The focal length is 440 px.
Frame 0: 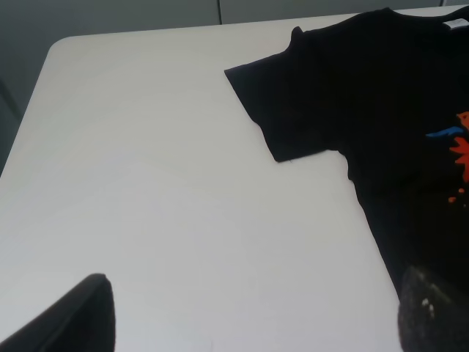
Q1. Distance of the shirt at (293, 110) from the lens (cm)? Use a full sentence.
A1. The distance from the camera to the shirt at (293, 110) comes out to 51.9 cm.

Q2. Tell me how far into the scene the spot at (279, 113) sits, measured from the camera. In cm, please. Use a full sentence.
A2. Seen from the camera, the spot at (279, 113) lies at a depth of 51.7 cm.

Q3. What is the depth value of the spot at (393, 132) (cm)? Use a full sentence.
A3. In camera coordinates, the spot at (393, 132) has a depth of 48.6 cm.

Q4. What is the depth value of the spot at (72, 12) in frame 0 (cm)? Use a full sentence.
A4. The spot at (72, 12) in frame 0 is at a depth of 74.3 cm.

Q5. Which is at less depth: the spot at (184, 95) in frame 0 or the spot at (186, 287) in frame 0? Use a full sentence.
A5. Of the spot at (184, 95) in frame 0 and the spot at (186, 287) in frame 0, the camera is closer to the spot at (186, 287) in frame 0.

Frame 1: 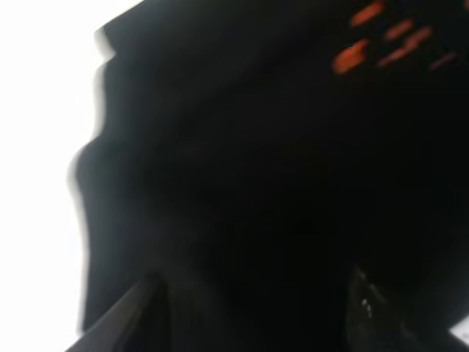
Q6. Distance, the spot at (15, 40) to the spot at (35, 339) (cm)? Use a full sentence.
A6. The Euclidean distance from the spot at (15, 40) to the spot at (35, 339) measures 13.7 cm.

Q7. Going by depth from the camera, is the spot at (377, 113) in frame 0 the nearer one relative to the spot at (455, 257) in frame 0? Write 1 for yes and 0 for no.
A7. 0

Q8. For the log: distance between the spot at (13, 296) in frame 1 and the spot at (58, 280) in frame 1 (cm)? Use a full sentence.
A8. Measured in 3D, the distance from the spot at (13, 296) in frame 1 to the spot at (58, 280) in frame 1 is 2.6 cm.

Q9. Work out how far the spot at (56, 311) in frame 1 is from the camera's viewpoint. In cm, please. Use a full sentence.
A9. The camera sees the spot at (56, 311) in frame 1 at a depth of 20.7 cm.

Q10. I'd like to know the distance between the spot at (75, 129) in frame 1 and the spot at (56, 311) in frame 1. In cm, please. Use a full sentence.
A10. Measured point to point, the spot at (75, 129) in frame 1 and the spot at (56, 311) in frame 1 are 8.4 cm apart.

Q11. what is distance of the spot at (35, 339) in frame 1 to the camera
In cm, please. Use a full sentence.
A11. The distance between the lens and the spot at (35, 339) in frame 1 is 21.1 cm.

